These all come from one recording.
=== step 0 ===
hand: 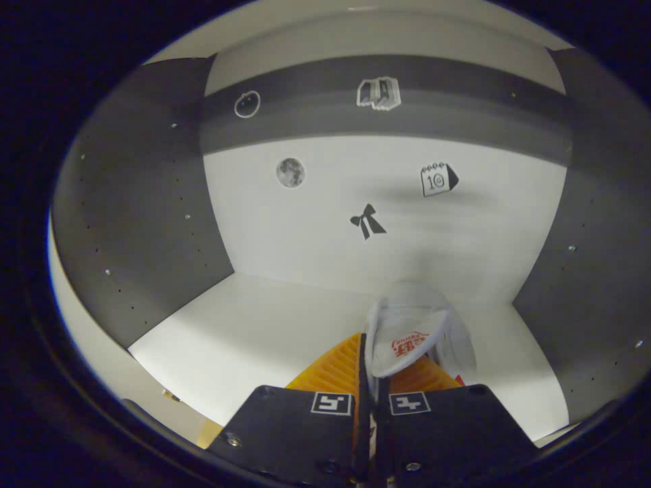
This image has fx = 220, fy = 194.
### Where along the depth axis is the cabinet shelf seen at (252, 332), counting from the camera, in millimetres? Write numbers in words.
Two hundred forty millimetres

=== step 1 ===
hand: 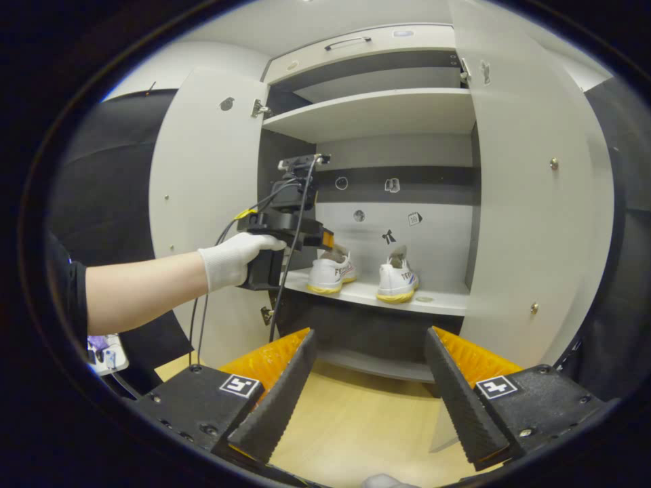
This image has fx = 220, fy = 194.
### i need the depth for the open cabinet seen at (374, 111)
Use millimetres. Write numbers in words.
Three hundred eighty-two millimetres

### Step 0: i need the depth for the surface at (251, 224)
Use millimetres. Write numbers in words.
Three hundred ten millimetres

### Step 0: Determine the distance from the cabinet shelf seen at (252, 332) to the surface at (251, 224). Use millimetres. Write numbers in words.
One hundred seventy-one millimetres

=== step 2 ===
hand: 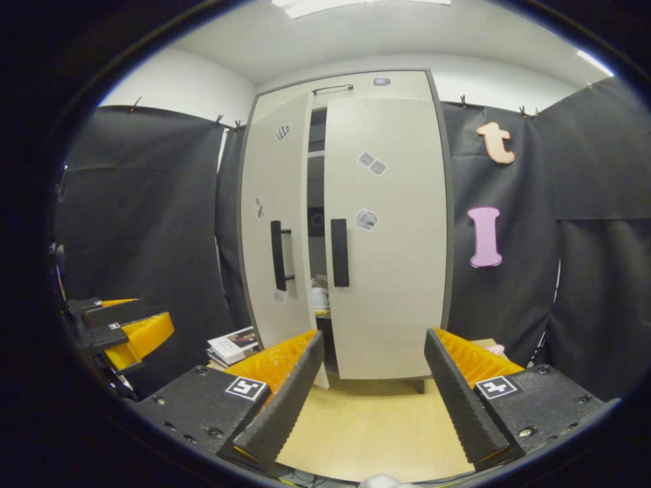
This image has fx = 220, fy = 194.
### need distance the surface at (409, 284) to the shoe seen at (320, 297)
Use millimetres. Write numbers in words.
Two hundred eighteen millimetres

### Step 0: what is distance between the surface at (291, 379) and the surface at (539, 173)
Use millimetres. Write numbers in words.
Three hundred fifty-nine millimetres

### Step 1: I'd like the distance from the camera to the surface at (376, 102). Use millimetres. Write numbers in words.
Three hundred thirty-four millimetres

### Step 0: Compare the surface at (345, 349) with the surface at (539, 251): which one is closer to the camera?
The surface at (345, 349)

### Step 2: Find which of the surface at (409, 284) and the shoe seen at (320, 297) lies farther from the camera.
The shoe seen at (320, 297)

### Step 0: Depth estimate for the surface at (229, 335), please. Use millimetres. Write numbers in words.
Two hundred thirty-one millimetres

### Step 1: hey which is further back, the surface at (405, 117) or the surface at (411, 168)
The surface at (411, 168)

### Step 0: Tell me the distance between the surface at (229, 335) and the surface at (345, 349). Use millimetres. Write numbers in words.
One hundred eighty-four millimetres

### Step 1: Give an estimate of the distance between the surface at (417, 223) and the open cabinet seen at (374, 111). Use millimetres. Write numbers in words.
Three hundred fifty-nine millimetres

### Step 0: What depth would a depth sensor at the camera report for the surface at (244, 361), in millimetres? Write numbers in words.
One hundred ninety millimetres

